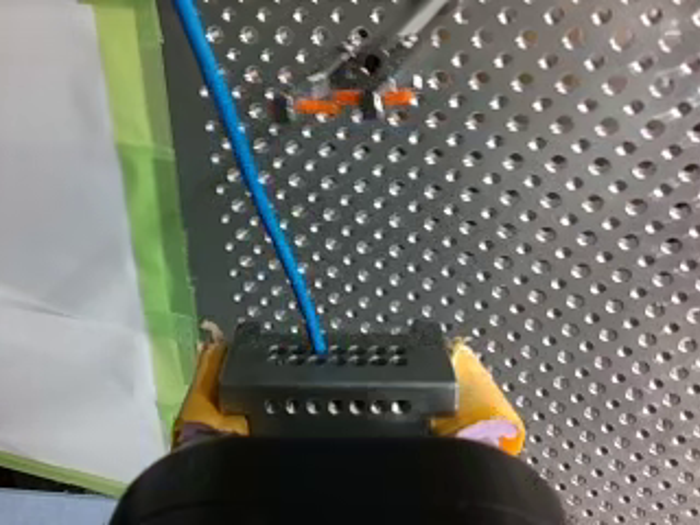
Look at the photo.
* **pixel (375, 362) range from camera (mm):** 119
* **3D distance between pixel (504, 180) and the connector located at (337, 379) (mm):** 256
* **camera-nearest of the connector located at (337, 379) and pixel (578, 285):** connector located at (337, 379)
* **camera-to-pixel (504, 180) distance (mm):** 347
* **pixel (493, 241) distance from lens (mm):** 367
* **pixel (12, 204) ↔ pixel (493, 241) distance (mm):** 346
